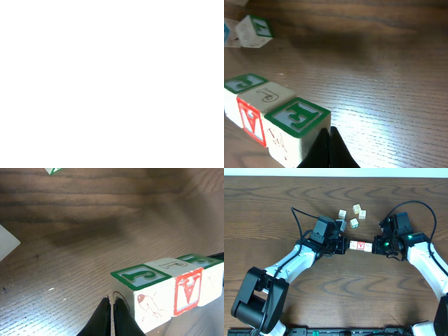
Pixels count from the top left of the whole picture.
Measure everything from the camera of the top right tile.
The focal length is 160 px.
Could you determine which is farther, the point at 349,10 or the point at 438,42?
the point at 349,10

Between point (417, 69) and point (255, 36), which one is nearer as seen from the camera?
point (417, 69)

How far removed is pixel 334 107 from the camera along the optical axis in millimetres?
193

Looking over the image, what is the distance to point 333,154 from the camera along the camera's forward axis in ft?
0.20

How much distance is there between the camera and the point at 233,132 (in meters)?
0.27

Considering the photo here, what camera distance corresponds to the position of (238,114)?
104 mm

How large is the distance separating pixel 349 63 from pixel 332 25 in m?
0.05

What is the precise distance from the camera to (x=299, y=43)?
7.73 inches

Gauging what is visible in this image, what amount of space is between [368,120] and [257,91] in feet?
0.41

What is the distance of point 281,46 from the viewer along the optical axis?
0.21m

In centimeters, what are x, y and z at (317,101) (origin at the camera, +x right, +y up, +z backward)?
(-2.4, -2.2, -20.0)

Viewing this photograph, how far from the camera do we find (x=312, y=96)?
20.1 centimetres

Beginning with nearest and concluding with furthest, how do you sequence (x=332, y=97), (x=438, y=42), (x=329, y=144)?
(x=329, y=144) → (x=438, y=42) → (x=332, y=97)

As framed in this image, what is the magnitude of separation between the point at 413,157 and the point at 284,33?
0.690ft

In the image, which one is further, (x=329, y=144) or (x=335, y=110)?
(x=335, y=110)

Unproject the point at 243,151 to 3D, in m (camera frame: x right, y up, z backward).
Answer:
(-0.166, -0.121, -0.268)

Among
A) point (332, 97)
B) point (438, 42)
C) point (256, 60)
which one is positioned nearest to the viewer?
point (438, 42)

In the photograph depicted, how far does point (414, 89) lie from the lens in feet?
0.53

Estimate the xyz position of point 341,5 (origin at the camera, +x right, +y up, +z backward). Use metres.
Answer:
(0.006, 0.086, -0.172)

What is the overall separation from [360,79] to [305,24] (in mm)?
95

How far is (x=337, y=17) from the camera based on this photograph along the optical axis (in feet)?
0.57

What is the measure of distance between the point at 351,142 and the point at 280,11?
191 millimetres

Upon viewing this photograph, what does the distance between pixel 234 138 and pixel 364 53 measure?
0.27 meters
